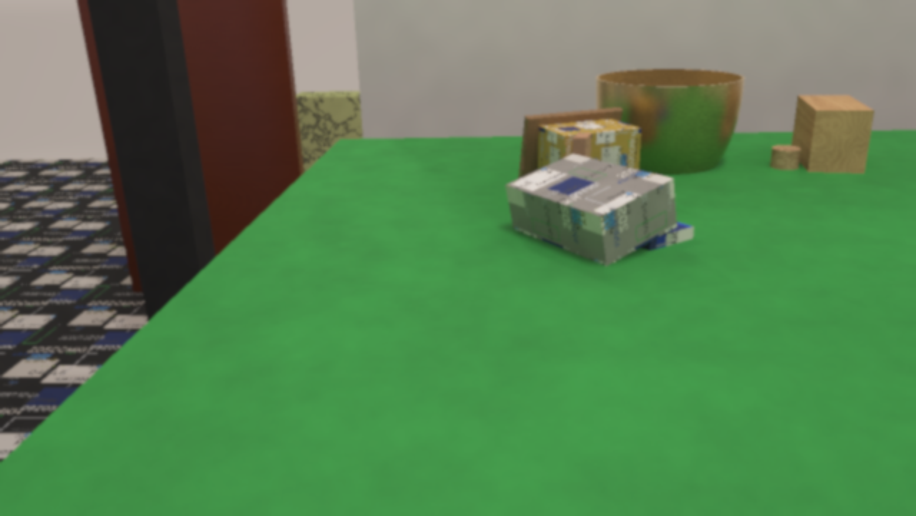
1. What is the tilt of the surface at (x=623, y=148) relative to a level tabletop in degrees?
about 90°
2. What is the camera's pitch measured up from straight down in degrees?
about 70°
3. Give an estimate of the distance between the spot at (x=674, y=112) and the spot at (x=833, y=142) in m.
about 0.18m
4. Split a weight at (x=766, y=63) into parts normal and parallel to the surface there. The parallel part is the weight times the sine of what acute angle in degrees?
about 90°
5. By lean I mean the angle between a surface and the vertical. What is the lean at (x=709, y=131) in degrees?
about 10°
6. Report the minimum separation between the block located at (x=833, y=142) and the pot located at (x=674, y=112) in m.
about 0.07m
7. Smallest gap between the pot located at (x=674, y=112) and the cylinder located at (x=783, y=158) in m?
about 0.05m
